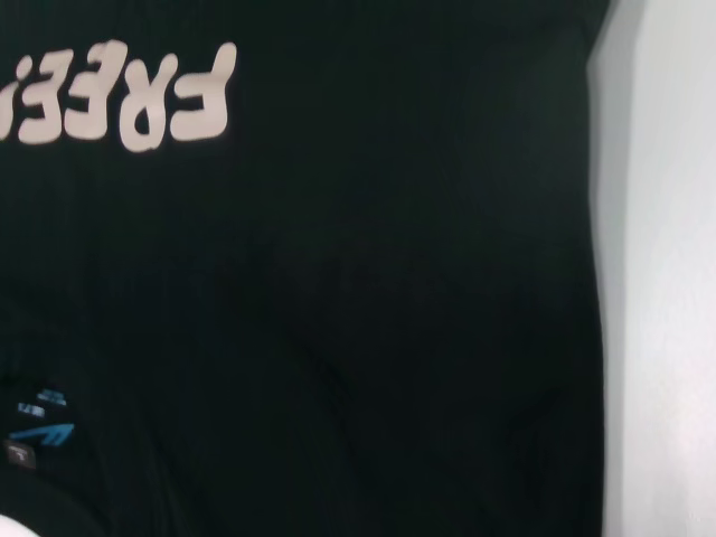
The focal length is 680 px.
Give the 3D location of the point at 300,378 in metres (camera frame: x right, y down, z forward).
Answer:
(-0.025, 0.042, 0.264)

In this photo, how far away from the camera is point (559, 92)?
0.780ft

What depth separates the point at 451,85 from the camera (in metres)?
0.257

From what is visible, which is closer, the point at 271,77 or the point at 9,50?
the point at 271,77

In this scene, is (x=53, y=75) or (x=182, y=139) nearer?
(x=182, y=139)

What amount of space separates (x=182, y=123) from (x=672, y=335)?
0.758 feet

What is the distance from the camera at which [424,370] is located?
0.240 m

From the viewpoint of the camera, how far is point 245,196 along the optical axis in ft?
0.968

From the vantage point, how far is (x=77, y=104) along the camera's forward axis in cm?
36.1

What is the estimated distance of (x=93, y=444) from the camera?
1.005ft

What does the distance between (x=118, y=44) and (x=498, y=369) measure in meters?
0.264

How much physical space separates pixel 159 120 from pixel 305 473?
0.604ft

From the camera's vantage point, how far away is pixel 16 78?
393 millimetres

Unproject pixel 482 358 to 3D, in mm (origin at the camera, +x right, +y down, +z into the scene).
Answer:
(40, 30, 231)

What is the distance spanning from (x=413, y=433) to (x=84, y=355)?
17.2 cm

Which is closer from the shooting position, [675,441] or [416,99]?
[675,441]

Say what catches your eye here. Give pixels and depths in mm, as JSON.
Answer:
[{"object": "shirt", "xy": [392, 313], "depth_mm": 250}]

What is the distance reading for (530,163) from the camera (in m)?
0.237
